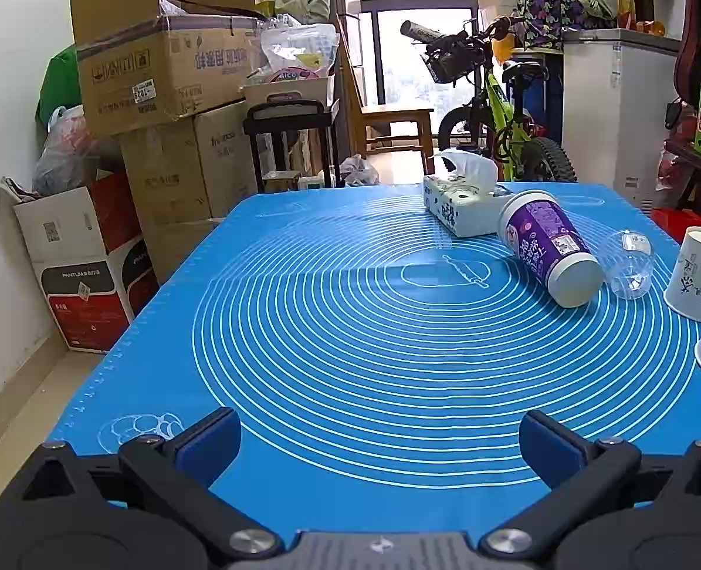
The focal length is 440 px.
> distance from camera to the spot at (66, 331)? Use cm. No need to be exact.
114 cm
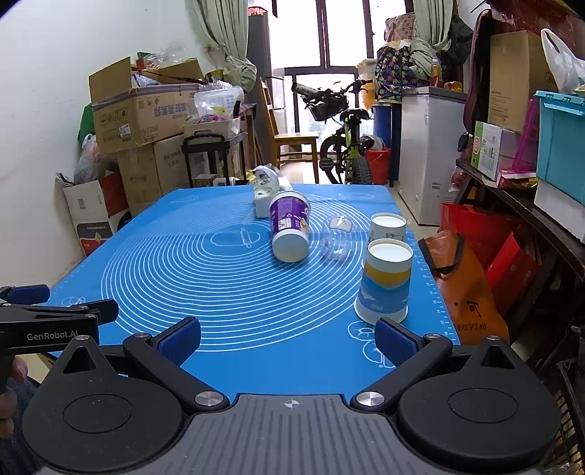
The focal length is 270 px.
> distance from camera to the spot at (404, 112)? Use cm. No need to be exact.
158 cm
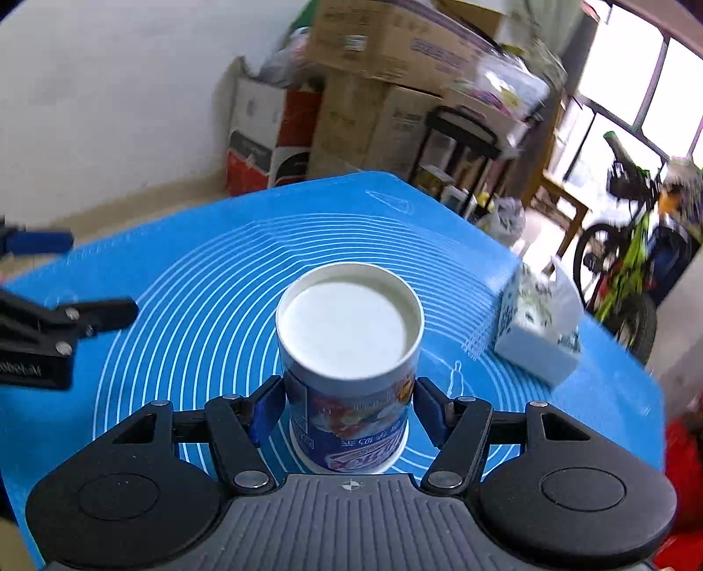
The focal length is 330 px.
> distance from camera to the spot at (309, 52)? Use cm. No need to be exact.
64 cm
